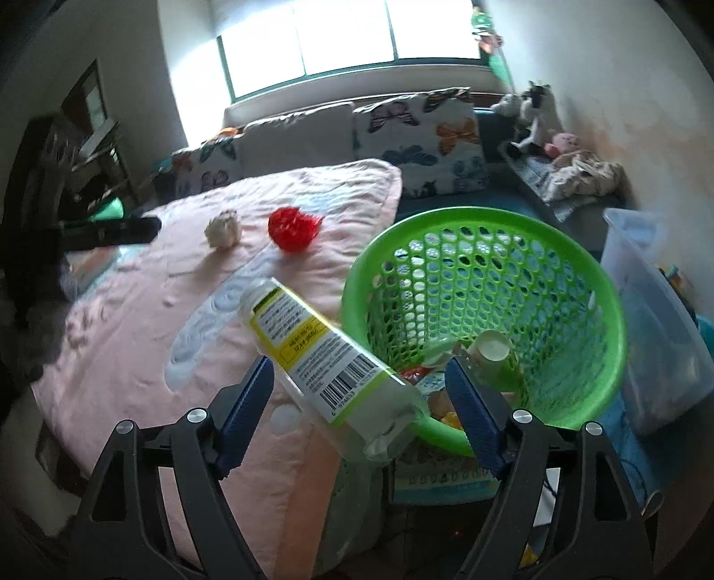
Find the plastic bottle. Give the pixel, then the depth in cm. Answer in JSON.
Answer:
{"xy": [321, 357], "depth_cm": 12.5}

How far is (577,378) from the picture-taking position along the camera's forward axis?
0.645 ft

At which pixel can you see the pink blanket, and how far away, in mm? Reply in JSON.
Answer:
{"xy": [134, 321], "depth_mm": 271}

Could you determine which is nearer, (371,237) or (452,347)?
(371,237)

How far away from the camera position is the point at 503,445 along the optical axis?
63 mm

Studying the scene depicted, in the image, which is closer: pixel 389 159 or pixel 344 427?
pixel 344 427

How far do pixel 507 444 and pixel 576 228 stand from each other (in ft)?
2.83

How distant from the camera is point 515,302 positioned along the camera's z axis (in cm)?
33.1

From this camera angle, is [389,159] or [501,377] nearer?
[501,377]

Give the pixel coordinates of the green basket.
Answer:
(603, 321)

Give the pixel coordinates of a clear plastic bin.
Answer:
(647, 312)

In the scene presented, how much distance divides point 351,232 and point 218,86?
2.29m

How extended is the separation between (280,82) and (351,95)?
63.9 centimetres

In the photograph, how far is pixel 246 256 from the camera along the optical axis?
13.11 inches

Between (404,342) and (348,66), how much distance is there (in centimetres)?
209.9

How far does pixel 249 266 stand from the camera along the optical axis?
31.5 cm

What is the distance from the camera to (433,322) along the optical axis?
0.40 metres

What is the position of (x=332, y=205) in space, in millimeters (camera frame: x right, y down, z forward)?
(-41, -124, 404)

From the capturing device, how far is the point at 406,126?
1.00m

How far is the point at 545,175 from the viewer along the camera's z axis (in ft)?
2.49

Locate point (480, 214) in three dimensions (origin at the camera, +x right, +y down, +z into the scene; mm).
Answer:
(143, -87, 295)

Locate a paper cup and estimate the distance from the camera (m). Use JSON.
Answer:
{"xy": [491, 346], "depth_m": 0.341}
